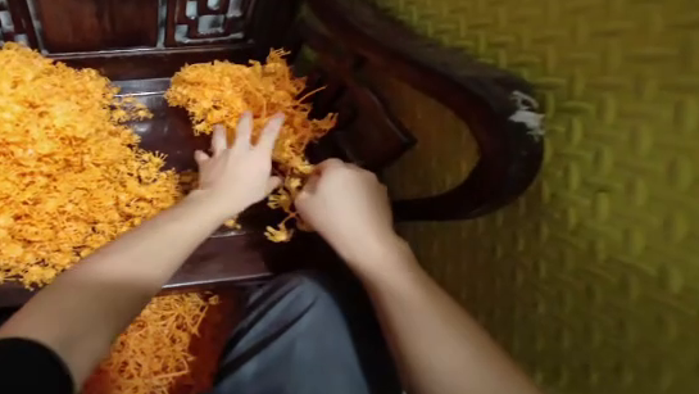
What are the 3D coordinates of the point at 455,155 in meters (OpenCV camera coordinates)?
(0.102, -0.059, 0.548)

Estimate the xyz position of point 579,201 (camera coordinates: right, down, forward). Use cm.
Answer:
(16.1, 0.5, 44.3)

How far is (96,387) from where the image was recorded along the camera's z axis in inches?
16.74

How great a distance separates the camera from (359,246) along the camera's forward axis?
0.393m

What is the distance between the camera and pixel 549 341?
503 millimetres

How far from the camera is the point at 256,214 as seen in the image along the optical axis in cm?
53.5

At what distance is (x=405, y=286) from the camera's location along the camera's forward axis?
380mm

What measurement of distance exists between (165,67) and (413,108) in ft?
1.231

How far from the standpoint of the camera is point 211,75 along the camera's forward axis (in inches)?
22.60

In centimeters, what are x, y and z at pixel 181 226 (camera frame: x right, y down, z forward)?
(-13.1, 3.4, 32.9)

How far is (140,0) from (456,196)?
51.9cm

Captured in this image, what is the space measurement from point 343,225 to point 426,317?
0.357 ft

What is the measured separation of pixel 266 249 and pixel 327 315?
0.479ft

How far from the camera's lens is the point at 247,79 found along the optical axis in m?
0.570

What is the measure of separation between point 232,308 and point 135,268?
31.8 cm

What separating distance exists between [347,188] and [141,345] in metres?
0.388

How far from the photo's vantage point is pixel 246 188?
16.08 inches

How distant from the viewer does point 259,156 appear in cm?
44.8
